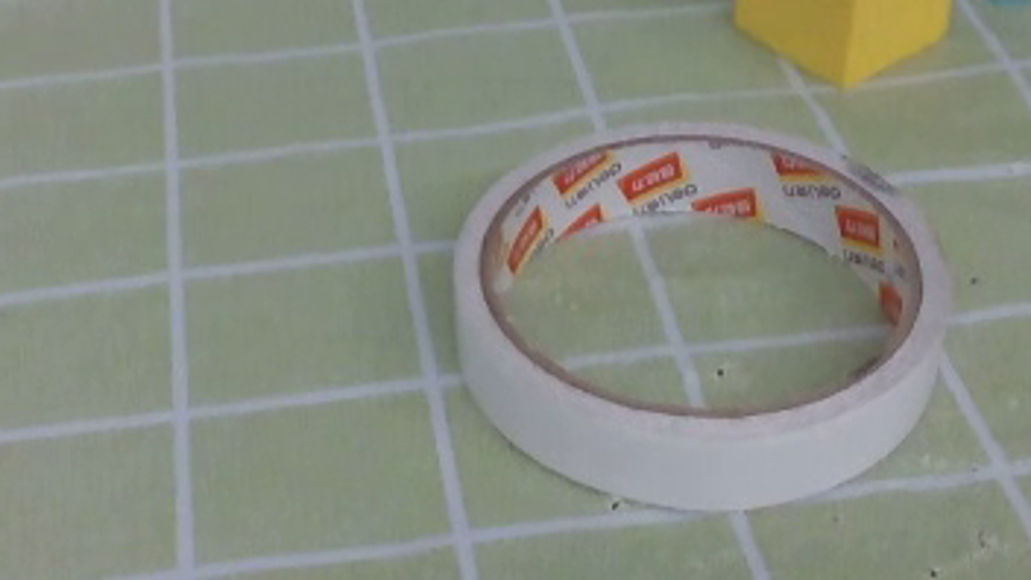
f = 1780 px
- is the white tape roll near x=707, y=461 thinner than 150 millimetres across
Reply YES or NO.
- YES.
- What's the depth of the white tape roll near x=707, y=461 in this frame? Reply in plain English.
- Looking through the camera, the white tape roll near x=707, y=461 is about 328 millimetres away.
